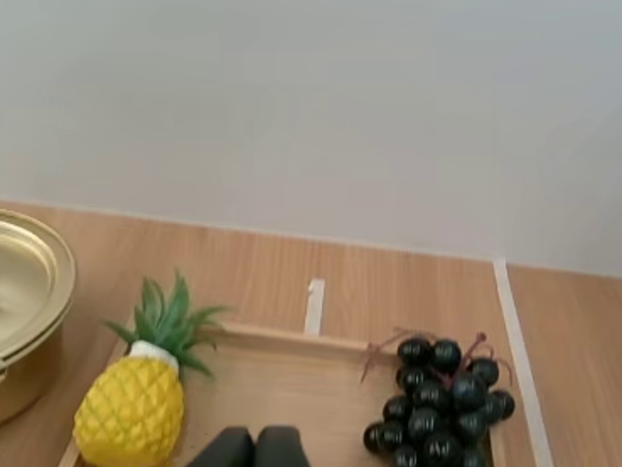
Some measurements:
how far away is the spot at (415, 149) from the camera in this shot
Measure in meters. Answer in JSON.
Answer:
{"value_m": 0.543}
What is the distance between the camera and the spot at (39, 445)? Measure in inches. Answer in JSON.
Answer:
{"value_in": 15.8}
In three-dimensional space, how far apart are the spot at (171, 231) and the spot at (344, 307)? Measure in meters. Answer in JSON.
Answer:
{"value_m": 0.178}
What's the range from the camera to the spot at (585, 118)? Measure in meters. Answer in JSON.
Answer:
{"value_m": 0.514}
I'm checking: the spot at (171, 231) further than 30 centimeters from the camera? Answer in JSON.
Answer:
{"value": true}
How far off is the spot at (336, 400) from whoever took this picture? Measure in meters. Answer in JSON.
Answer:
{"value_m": 0.439}
